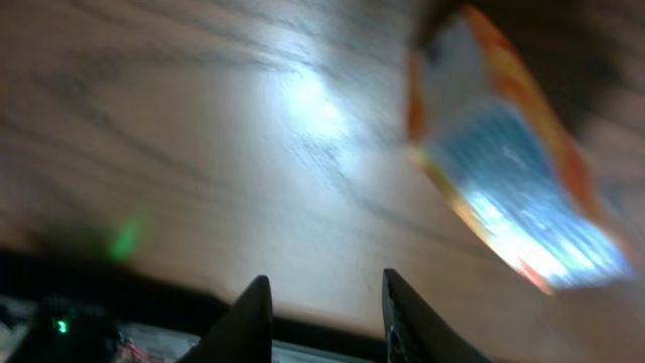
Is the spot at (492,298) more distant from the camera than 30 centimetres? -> nope
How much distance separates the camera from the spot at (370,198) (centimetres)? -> 15.5 centimetres
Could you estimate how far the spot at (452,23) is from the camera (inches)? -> 3.9 inches
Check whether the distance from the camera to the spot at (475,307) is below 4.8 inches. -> nope
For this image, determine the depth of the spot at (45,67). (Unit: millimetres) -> 129 millimetres
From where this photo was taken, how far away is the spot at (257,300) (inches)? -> 3.1 inches
